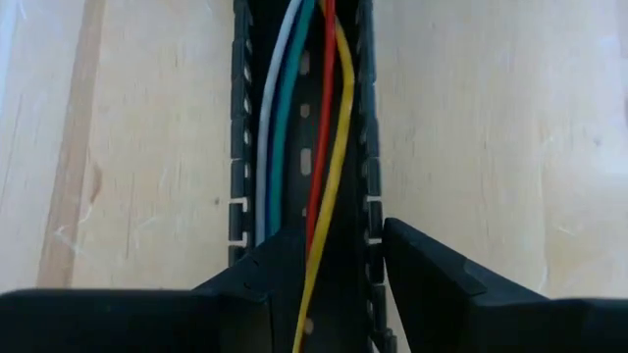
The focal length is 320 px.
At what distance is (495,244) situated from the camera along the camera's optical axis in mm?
146

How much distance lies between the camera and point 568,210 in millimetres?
147

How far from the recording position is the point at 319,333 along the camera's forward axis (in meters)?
0.134

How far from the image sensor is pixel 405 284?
0.085 metres

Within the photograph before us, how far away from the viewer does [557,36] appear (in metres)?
0.156

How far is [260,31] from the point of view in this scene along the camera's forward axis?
150 mm

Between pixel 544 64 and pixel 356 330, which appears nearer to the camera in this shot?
pixel 356 330

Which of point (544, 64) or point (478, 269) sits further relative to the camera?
point (544, 64)

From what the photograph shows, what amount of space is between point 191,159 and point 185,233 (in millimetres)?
35

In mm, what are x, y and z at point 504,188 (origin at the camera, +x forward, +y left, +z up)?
(149, -89, -4)

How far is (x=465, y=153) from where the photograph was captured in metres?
0.150

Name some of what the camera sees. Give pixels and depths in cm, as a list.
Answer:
- black slotted channel [238, 147]: 13.4 cm

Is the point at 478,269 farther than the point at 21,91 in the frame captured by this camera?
No

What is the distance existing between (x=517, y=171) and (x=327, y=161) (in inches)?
3.57

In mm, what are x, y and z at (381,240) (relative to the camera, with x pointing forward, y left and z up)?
(114, -23, -22)

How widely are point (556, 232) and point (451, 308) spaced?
0.391 feet

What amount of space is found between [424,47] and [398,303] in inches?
4.77

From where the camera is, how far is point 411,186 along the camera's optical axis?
147 mm
